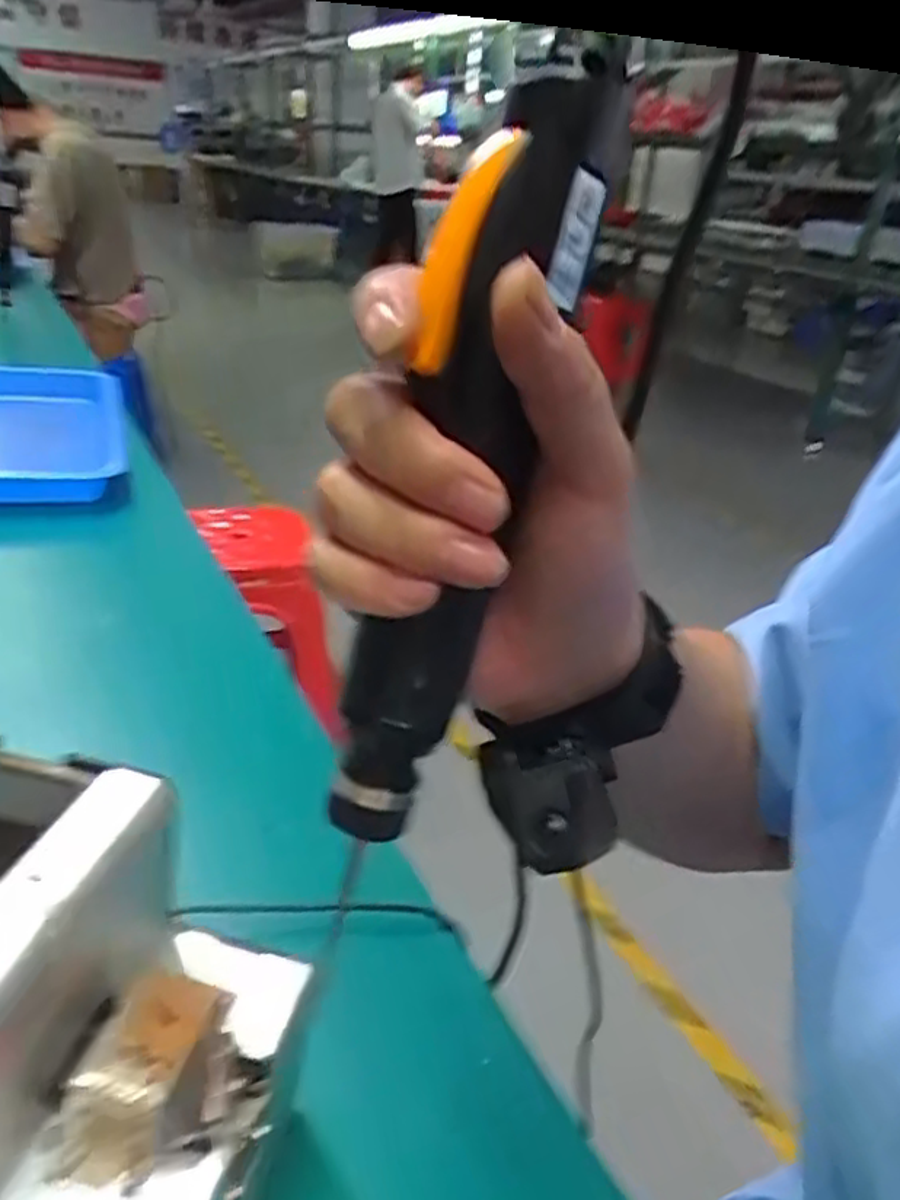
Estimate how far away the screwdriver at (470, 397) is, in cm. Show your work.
Edges: (571, 30), (339, 830)
True size across the view ≈ 20.9 cm
Size in pixels = √((571 - 339)² + (830 - 30)²) = 833 px
Focal length ≈ 870 px
Depth = focal length · true size / size in pixels = 870 · 20.9 / 833 = 21.8 cm
